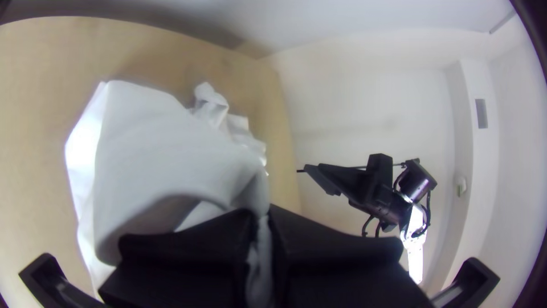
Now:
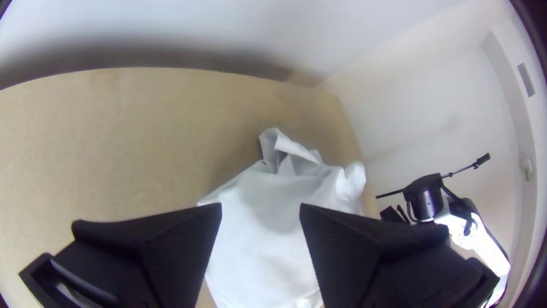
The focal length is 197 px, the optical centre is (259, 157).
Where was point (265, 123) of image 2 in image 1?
[203, 79]
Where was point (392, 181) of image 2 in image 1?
[317, 158]
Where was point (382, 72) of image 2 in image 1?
[330, 61]
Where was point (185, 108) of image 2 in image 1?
[145, 59]
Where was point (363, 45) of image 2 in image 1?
[317, 33]
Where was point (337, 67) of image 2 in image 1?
[286, 46]
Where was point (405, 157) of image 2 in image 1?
[334, 141]
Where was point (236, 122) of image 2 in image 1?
[182, 77]
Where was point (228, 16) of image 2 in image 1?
out of view
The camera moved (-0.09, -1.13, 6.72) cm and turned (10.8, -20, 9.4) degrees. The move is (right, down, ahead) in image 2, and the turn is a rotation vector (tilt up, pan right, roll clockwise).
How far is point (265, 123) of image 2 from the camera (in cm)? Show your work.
Same point in image 1: (203, 79)
Lens distortion: too large to triangulate
Depth ≈ 31.9 cm
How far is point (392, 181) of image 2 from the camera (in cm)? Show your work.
Same point in image 1: (317, 158)
Lens distortion: too large to triangulate
Depth ≈ 138.3 cm
